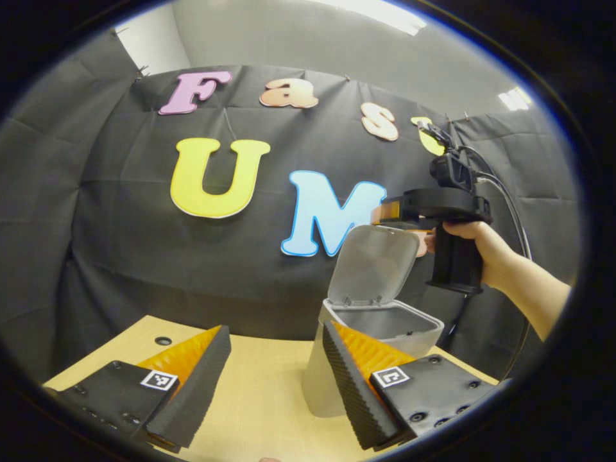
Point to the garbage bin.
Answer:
(376, 327)

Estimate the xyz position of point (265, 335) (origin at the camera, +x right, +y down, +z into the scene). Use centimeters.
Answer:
(-14.6, 45.5, 68.1)

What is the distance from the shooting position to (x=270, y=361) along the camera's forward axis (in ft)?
1.717

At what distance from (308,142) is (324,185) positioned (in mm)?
210

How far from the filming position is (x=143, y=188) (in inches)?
22.83

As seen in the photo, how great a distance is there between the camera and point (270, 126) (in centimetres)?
70.4

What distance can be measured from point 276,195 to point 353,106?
629 millimetres

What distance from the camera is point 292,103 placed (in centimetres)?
74.3

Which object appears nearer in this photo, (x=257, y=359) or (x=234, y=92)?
(x=257, y=359)

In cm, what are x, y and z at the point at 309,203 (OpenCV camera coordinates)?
(0.7, -11.1, 71.4)

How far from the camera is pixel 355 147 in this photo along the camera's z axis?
77.3cm

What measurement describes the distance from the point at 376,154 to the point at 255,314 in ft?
2.846

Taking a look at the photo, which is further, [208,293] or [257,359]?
[208,293]

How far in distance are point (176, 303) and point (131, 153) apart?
75.2cm

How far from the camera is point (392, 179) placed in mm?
793

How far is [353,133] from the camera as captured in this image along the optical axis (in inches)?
30.45

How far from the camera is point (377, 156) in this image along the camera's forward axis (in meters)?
0.792
